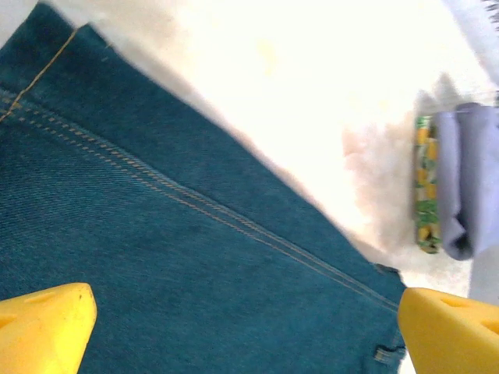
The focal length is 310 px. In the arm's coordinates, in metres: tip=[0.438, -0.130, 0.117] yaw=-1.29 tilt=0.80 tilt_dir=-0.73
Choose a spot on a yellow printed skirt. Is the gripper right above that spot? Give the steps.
Yellow printed skirt: pixel (426, 187)
Spot straight below the gripper: (128, 242)
Gap right in the image ≈ 0.381 m
Gap up in the image ≈ 0.021 m
Image right, in the arm's axes = (cos(yaw), sin(yaw)) = (cos(-1.29), sin(-1.29)) = (0.277, -0.961)
Image up, in the arm's axes = (-sin(yaw), cos(yaw)) = (0.961, 0.277)
Move = gap right × image right + gap up × image up = 0.381 × (0.277, -0.961) + 0.021 × (0.961, 0.277) = (0.126, -0.360) m
Goal = tip + move = (0.438, -0.130) + (0.126, -0.360) = (0.564, -0.490) m
Length of the move = √(0.126² + (-0.360)²) = 0.381 m
Lined up (within 0.02 m)? 0.381 ≥ 0.02, so no
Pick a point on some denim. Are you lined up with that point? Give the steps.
Denim: pixel (156, 234)
Spot straight below the gripper: (128, 242)
Gap right in the image ≈ 0.016 m
Gap up in the image ≈ 0.004 m
Image right, in the arm's axes = (cos(yaw), sin(yaw)) = (cos(-1.29), sin(-1.29)) = (0.277, -0.961)
Image up, in the arm's axes = (-sin(yaw), cos(yaw)) = (0.961, 0.277)
Move = gap right × image right + gap up × image up = 0.016 × (0.277, -0.961) + 0.004 × (0.961, 0.277) = (0.008, -0.014) m
Goal = tip + move = (0.438, -0.130) + (0.008, -0.014) = (0.446, -0.144) m
Length of the move = √(0.008² + (-0.014)²) = 0.016 m
Lined up (within 0.02 m)? 0.016 < 0.02, so yes
